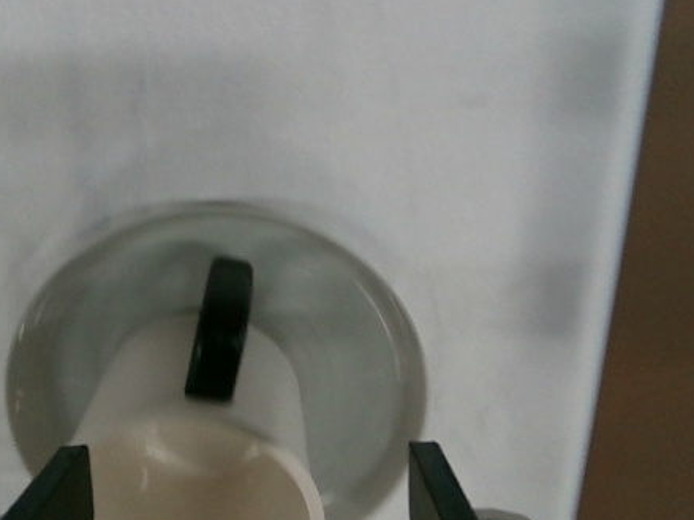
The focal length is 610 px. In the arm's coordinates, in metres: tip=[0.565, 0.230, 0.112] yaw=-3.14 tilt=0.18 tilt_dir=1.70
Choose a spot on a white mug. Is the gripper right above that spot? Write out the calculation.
White mug: at (207, 500)
Going straight down, the gripper lands at: (257, 301)
Error right in the image ~ -0.022 m
Error up in the image ~ -0.073 m
Image right, in the arm's axes = (cos(yaw), sin(yaw)) = (cos(-3.14), sin(-3.14)) = (-1.000, -0.002)
Image up, in the arm's axes = (-sin(yaw), cos(yaw)) = (0.002, -1.000)
Move = error right * image right + error up * image up = -0.022 * (-1.000, -0.002) + (-0.073) * (0.002, -1.000) = (0.022, 0.073) m
New position = tip + move = (0.565, 0.230) + (0.022, 0.073) = (0.587, 0.303) m
Distance to move = sqrt(0.022**2 + 0.073**2) = 0.076 m
Lined up (within 0.02 m)? 0.076 >= 0.02, so no
